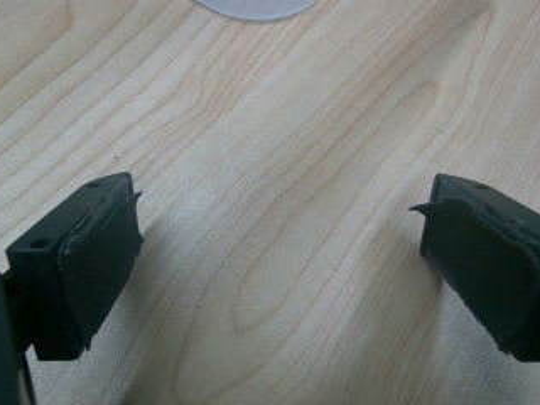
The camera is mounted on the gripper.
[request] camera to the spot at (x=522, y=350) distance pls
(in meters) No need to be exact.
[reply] Approximately 0.07 meters.
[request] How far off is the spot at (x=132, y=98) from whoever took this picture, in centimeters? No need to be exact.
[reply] It's 12 centimeters away.
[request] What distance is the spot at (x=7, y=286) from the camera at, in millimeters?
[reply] Looks like 61 millimeters.
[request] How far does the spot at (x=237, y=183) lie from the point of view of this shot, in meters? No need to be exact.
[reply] It's 0.11 meters away.
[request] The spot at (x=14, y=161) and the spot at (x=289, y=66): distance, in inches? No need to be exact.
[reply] Around 4 inches, point to point.
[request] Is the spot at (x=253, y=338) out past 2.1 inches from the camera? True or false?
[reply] true
